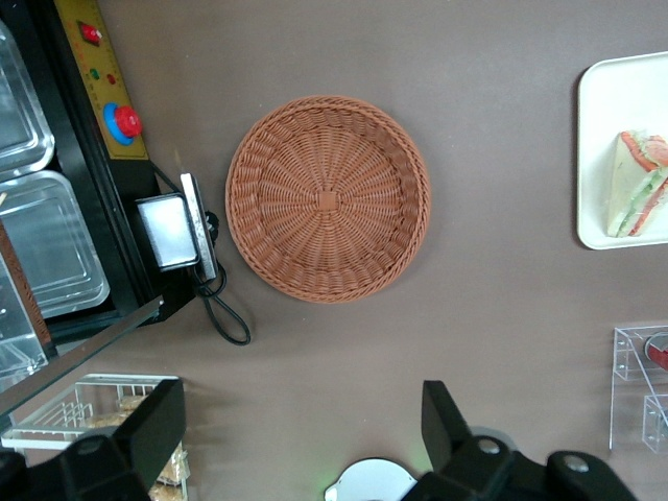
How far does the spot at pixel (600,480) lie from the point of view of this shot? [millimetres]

90 millimetres

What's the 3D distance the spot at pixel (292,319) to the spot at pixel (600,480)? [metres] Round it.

0.61 metres

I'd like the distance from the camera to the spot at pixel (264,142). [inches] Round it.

23 inches

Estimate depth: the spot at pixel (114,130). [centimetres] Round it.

54 centimetres

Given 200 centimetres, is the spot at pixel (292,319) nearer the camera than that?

yes

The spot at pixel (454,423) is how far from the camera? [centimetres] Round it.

12 centimetres

